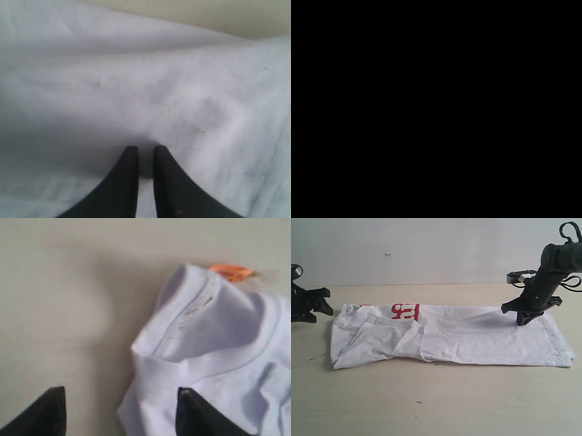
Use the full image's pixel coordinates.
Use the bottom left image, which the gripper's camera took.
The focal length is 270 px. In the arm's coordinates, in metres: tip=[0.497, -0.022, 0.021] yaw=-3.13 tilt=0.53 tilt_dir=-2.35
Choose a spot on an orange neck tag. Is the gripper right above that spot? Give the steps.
Orange neck tag: pixel (231, 271)
Where the gripper would land: (93, 388)
Error right in the image: about 0.104 m
Error up in the image: about 0.079 m
Image right, in the arm's axes = (cos(yaw), sin(yaw)) = (cos(-3.13), sin(-3.13)) = (-1.000, -0.012)
Image up, in the arm's axes = (-sin(yaw), cos(yaw)) = (0.012, -1.000)
Move = error right * image right + error up * image up = 0.104 * (-1.000, -0.012) + 0.079 * (0.012, -1.000) = (-0.103, -0.080) m
Target = tip + move = (0.497, -0.022) + (-0.103, -0.080) = (0.394, -0.102) m
Distance to move = sqrt((-0.103)^2 + (-0.080)^2) = 0.130 m
Lined up (within 0.02 m)? 0.130 >= 0.02, so no
